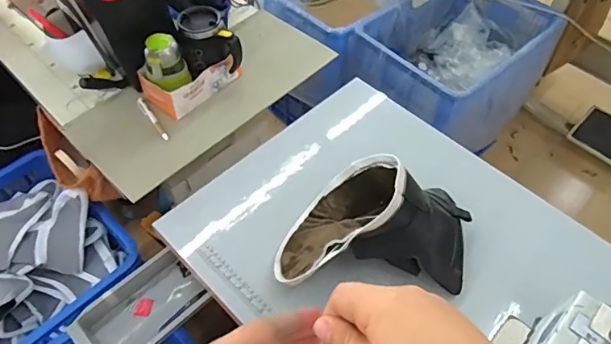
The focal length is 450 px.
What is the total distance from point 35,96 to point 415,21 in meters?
1.218

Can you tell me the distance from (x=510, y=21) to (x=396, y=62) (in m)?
0.611

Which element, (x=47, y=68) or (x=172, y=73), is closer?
(x=172, y=73)

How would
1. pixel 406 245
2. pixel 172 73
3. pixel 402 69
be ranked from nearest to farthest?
pixel 406 245
pixel 172 73
pixel 402 69

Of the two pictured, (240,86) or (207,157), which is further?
(207,157)

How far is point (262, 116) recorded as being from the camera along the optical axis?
3.709 ft

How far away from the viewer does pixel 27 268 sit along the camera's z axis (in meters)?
0.917

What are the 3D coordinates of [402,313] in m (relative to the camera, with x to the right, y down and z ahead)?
(0.051, 0.074, 0.236)

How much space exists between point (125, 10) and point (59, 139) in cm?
32.7

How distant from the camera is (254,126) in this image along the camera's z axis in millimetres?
1132

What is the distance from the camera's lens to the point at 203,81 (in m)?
0.889

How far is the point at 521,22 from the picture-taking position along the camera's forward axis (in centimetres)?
158.2

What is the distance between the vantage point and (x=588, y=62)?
189.2 cm

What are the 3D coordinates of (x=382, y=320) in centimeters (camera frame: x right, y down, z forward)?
(4.1, 7.9, 24.0)

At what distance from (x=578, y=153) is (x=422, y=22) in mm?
803

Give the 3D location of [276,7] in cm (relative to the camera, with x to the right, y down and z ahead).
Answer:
(-9.6, -53.7, 147.4)

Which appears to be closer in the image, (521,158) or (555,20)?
(555,20)

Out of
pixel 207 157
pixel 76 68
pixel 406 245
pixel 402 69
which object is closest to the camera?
pixel 406 245

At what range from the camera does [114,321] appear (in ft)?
2.505

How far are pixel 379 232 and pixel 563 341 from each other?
242 millimetres

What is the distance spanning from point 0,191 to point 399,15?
1.237 meters

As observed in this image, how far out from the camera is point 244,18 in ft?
3.661

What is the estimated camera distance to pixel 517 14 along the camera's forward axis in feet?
5.211
